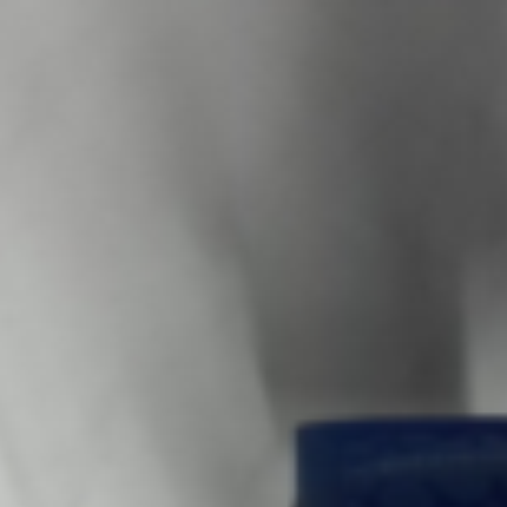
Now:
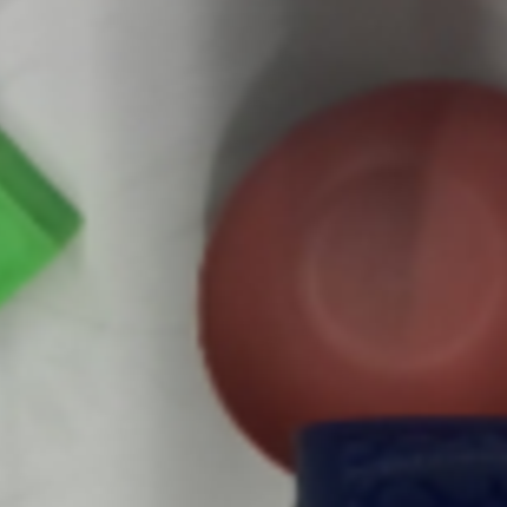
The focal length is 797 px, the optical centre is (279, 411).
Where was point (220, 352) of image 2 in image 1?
out of view
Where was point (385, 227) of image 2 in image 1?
out of view
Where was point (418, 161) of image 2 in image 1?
out of view
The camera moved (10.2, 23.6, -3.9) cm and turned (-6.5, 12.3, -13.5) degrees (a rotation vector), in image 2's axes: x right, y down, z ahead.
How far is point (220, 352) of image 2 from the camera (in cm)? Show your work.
In image 1: out of view, so can't triangulate
Depth by eye: about 33.6 cm
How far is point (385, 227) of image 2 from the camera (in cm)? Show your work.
In image 1: out of view, so can't triangulate
Depth by eye: about 35.7 cm
